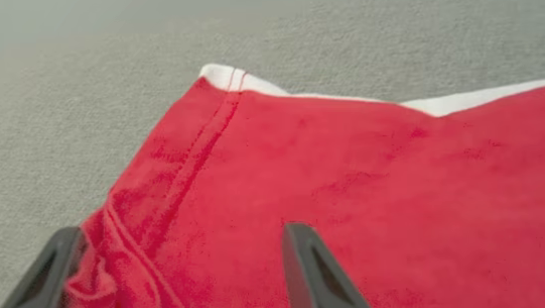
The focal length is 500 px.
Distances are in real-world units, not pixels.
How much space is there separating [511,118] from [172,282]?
105mm

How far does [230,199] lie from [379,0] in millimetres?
219

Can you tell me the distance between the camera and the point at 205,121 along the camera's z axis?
167 millimetres

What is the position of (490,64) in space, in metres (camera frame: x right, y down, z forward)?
(0.090, -0.037, 0.240)

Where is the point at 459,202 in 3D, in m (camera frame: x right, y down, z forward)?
(0.047, 0.013, 0.139)

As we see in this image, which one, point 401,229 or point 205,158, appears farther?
point 205,158

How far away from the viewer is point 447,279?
12.3cm

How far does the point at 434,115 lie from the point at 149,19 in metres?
0.681

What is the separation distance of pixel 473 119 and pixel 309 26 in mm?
174

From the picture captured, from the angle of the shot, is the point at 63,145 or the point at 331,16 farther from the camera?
the point at 331,16

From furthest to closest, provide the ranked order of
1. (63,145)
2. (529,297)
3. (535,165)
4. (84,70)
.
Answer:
1. (84,70)
2. (63,145)
3. (535,165)
4. (529,297)

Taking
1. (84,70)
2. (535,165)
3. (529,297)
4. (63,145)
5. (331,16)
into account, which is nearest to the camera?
(529,297)

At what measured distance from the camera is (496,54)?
24.5 centimetres

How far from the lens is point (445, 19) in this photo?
0.925ft

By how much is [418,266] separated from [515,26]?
17.4 cm

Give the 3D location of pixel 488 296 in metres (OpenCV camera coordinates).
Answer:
(0.047, 0.032, 0.119)

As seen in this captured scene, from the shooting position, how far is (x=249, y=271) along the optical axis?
5.15 inches

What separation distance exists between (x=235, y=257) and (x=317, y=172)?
36mm

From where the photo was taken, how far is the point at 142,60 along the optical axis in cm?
34.7

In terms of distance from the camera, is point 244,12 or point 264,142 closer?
point 264,142

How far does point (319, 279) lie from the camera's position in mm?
96

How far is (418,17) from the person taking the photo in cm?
29.1

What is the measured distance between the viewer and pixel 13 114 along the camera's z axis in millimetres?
338
